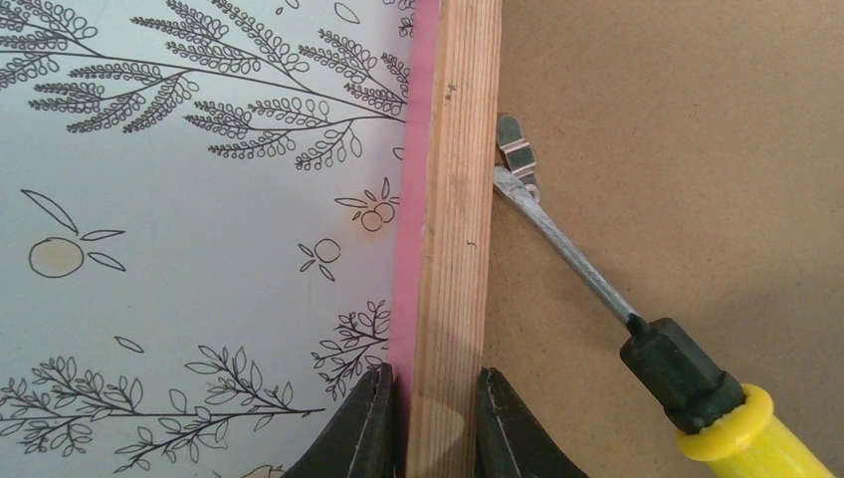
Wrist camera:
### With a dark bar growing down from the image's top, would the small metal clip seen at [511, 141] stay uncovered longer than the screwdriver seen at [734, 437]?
no

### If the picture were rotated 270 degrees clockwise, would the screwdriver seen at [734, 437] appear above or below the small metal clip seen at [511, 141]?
above

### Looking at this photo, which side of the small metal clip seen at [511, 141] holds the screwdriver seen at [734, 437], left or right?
right

